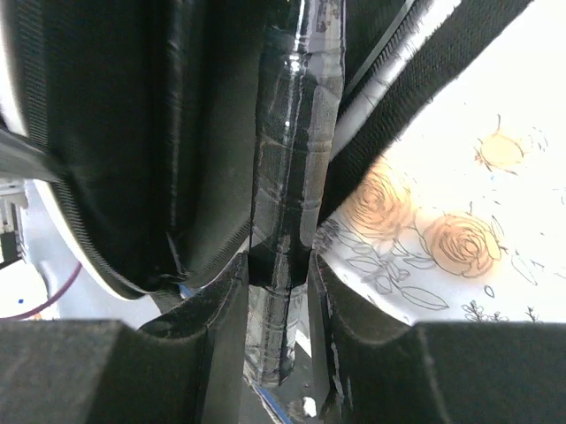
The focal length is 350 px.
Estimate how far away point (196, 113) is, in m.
0.165
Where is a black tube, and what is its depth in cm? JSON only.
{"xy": [302, 65], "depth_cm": 10.0}
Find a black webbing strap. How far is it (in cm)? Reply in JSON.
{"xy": [476, 22], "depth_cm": 11.7}
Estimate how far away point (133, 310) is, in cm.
39.7
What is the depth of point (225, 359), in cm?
7.6
